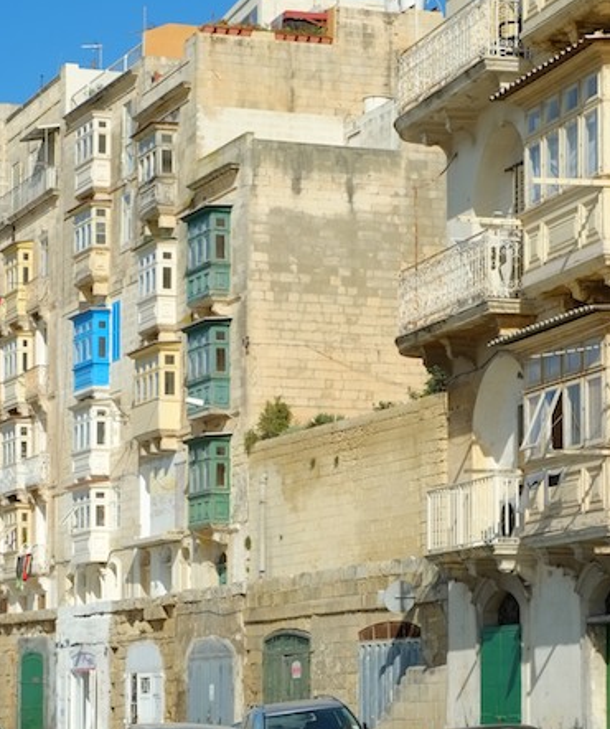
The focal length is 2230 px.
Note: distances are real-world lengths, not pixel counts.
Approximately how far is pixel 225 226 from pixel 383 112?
194 inches

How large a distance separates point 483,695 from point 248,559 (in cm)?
1499

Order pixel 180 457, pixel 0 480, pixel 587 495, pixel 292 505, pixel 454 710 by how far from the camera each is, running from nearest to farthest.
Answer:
pixel 587 495
pixel 454 710
pixel 292 505
pixel 180 457
pixel 0 480

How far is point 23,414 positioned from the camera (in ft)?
224

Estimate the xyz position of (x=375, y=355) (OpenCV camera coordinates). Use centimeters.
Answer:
(167, -22, 5320)

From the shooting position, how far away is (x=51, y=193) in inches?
2637

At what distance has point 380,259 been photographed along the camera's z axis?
5357cm

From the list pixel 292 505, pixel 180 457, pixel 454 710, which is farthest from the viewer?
pixel 180 457

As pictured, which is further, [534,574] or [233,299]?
[233,299]

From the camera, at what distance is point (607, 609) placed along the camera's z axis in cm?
3162

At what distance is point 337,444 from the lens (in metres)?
44.3

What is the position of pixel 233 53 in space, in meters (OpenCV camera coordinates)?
(-1.80, -7.81, 56.42)

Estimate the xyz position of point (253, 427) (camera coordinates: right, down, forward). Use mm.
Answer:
(-1194, 1459, 51270)

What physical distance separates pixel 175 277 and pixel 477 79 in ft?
74.1

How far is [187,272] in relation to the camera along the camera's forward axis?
54.9 meters

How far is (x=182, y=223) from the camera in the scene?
56103 millimetres

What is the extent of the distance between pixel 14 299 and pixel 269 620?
2664 centimetres

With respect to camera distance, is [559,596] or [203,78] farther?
[203,78]

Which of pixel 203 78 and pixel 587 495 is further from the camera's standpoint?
pixel 203 78

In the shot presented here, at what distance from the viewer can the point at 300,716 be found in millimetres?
35246

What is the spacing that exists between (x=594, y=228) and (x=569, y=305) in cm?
214

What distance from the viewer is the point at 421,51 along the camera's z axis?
123 feet

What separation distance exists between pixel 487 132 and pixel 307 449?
11.7 metres
